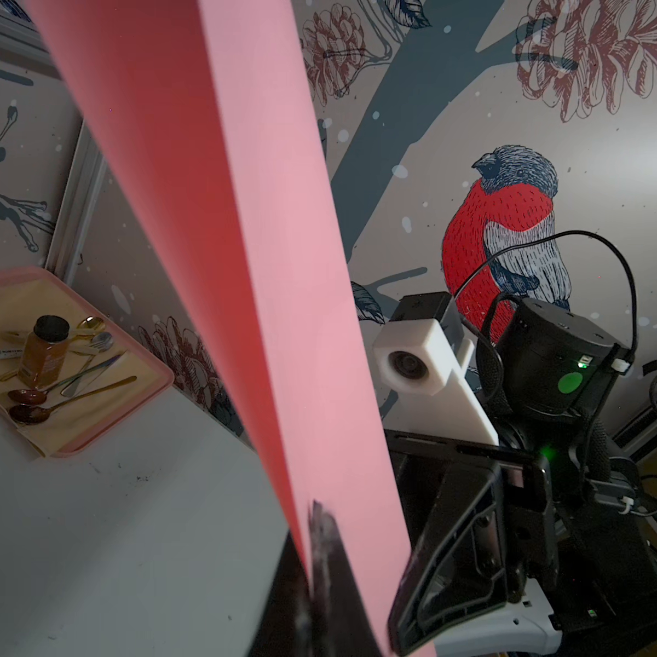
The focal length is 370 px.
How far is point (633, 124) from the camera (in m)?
0.480
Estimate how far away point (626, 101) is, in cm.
47.5
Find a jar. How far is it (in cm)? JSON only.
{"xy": [46, 345], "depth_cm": 53.5}
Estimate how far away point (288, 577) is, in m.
0.072
